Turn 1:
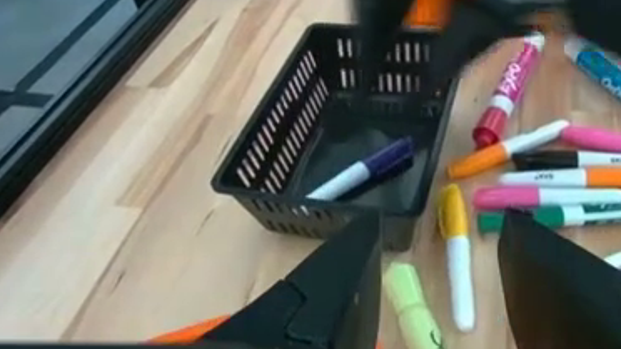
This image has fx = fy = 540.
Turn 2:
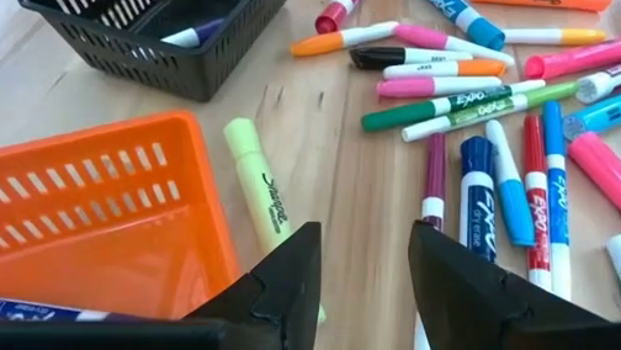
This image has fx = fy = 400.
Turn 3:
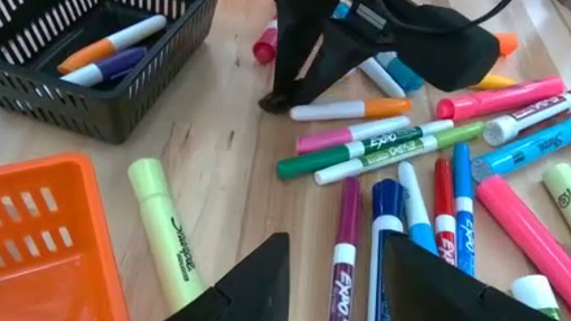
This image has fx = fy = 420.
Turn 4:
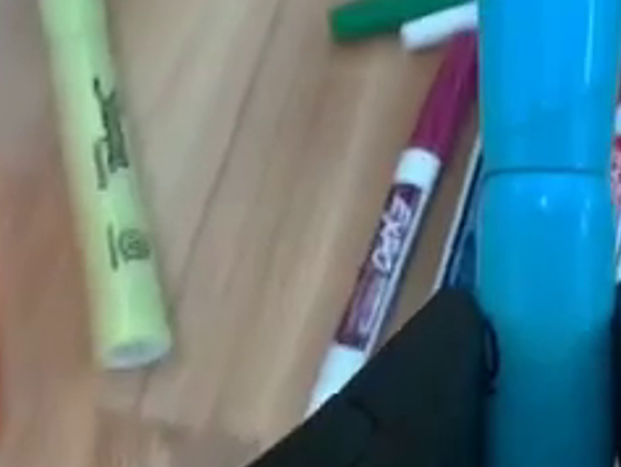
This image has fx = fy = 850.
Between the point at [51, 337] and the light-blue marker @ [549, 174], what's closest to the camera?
light-blue marker @ [549, 174]

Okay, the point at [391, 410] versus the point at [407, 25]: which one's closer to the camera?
point at [391, 410]

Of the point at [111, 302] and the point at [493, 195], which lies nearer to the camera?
point at [493, 195]

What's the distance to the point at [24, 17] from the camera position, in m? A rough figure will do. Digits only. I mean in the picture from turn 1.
2.57

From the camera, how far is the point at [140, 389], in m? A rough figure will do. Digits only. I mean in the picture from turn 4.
0.22

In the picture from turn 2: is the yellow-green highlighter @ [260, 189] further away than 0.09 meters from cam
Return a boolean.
true

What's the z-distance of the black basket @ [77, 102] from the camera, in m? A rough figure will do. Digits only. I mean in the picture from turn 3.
0.22

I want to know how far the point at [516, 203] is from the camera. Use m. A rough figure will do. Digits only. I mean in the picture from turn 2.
0.20

